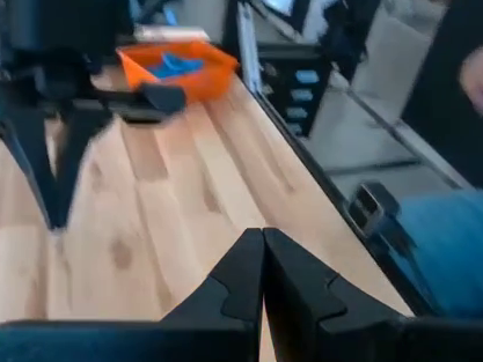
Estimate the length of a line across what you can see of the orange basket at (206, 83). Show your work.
Real span ≈ 16.5 cm
Edges: (126, 76), (234, 70)
Span in the image = sqrt((234 - 126)^2 + (76 - 70)^2) = 108 px
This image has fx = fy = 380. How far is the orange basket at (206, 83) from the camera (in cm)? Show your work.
Distance = focal length * real span / span in the image = 380 * 16.5 / 108 = 58.1 cm
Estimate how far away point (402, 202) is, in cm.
62.0
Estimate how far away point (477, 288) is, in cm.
53.3
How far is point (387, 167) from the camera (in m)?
2.019
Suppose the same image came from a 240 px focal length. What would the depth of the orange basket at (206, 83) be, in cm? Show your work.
Distance = focal length * real span / span in the image = 240 * 16.5 / 108 = 36.7 cm
